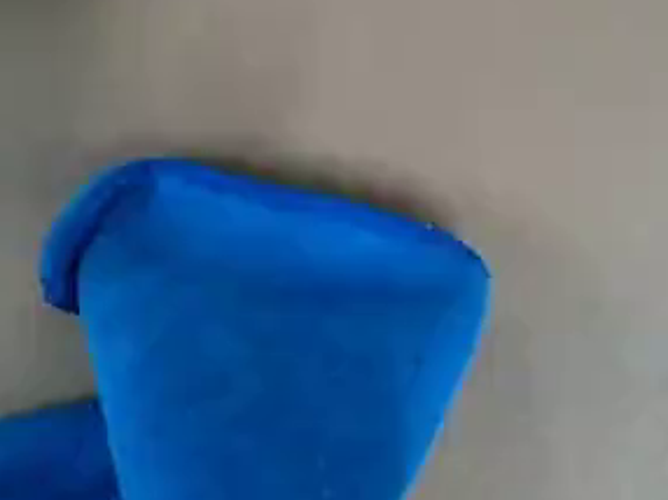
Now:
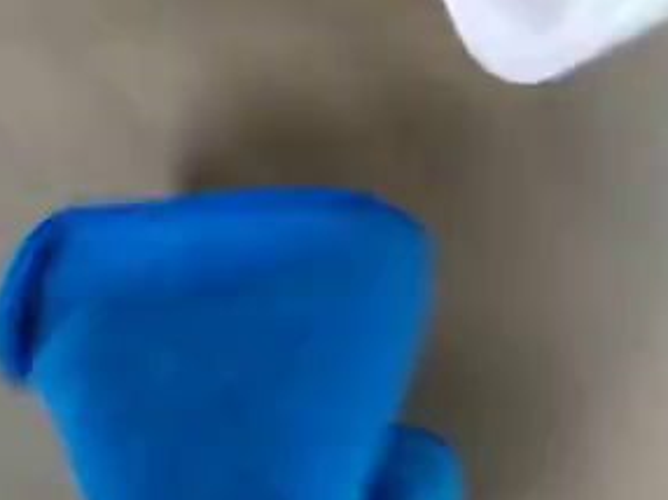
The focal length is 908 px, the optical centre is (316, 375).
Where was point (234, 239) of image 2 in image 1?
moved
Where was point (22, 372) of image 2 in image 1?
moved
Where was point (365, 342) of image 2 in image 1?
moved
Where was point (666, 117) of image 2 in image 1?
out of view
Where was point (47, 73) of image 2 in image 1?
out of view
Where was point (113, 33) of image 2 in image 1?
out of view
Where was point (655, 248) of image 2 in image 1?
out of view
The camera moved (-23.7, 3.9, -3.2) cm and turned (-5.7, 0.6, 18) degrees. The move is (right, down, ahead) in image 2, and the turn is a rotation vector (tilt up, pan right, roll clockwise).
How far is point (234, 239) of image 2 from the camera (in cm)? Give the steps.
In image 1: it moved, so can't triangulate
Estimated depth ≈ 18.6 cm
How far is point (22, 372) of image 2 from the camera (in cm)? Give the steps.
In image 1: it moved, so can't triangulate
Estimated depth ≈ 19.1 cm
